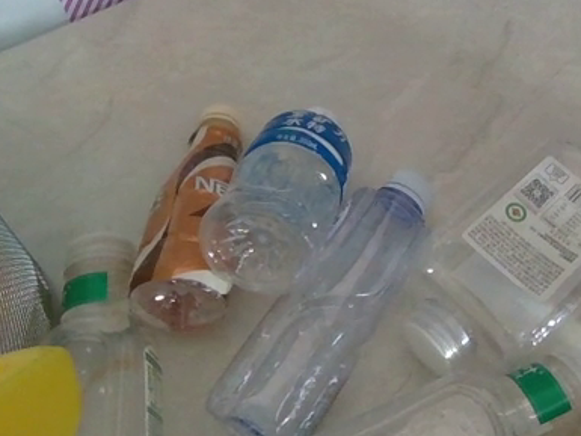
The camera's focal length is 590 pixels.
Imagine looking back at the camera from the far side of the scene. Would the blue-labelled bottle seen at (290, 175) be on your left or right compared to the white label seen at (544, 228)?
right

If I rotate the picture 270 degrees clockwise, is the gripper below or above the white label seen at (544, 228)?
below

